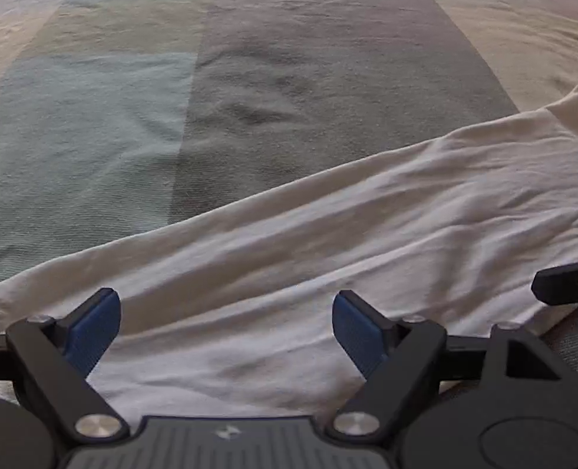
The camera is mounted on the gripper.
1. Distance, the spot at [425, 216] to the spot at [533, 83] (cm)? Tell me briefly.
My estimate is 19.9 cm.
2. Estimate, in the real 3D scene, the distance from the spot at [300, 211] to the spot at [556, 104]. (in cm) Tell me briefly.
Best guess: 23.0 cm.
3. depth of the spot at [533, 83]
(in cm) Tell me briefly.
Estimated at 31.0 cm.
